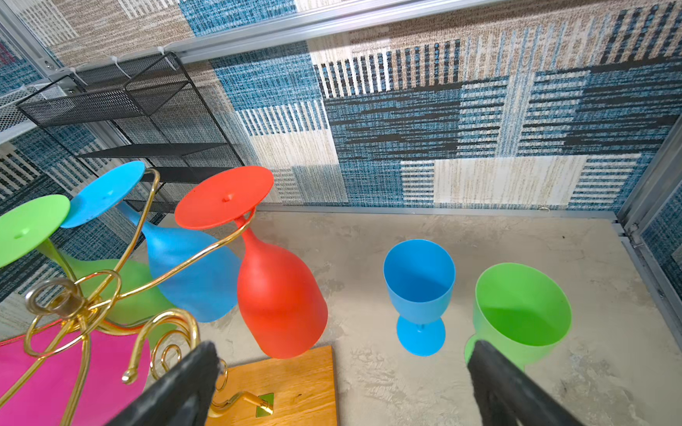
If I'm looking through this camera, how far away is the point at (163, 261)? Depth: 28.0cm.
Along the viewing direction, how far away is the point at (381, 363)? Approximately 40.5cm.
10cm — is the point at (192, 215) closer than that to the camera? No
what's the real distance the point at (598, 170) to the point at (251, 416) 69.0cm or so.
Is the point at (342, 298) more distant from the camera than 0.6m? No
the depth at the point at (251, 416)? Maybe 38.4cm.
